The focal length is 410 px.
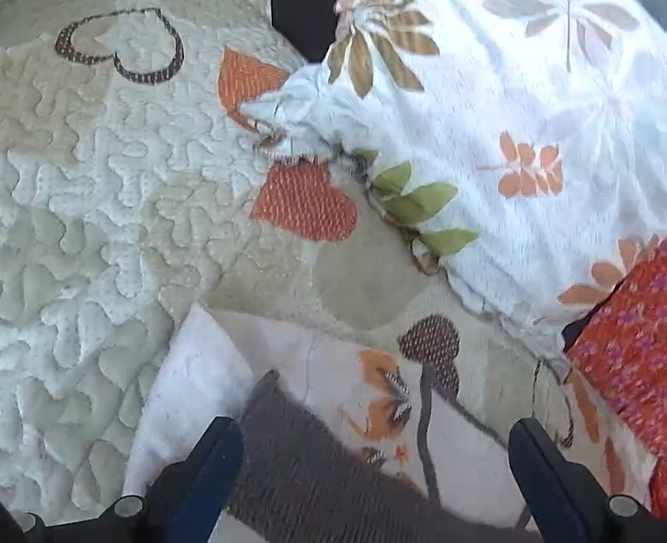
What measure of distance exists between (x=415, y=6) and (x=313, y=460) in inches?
14.75

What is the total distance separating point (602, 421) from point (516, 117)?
1.491ft

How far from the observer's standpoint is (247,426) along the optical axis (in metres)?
0.174

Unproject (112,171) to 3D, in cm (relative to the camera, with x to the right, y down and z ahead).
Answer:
(-13.2, -6.1, 21.1)

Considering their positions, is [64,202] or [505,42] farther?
[505,42]

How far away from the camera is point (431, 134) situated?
0.329 m

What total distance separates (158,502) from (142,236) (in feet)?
0.545

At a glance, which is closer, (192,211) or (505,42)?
(192,211)

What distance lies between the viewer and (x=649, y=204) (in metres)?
0.315

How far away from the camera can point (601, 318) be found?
0.484 meters

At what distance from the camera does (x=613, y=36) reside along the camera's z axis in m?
0.270

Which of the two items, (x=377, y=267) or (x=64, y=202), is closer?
(x=64, y=202)

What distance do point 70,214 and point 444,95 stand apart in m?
0.292

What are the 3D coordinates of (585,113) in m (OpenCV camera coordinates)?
(0.224, -0.152, 0.300)

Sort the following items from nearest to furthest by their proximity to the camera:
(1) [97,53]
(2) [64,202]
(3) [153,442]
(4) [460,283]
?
(3) [153,442] → (2) [64,202] → (1) [97,53] → (4) [460,283]

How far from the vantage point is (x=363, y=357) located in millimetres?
265

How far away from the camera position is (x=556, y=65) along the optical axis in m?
0.295

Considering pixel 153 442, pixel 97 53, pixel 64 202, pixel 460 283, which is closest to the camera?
pixel 153 442

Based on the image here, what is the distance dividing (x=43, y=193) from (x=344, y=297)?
8.24 inches

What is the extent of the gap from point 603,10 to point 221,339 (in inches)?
16.88

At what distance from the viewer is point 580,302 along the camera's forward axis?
380mm

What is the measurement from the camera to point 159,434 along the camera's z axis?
16.6 centimetres

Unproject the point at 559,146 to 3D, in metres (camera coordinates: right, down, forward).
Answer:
(0.201, -0.119, 0.318)
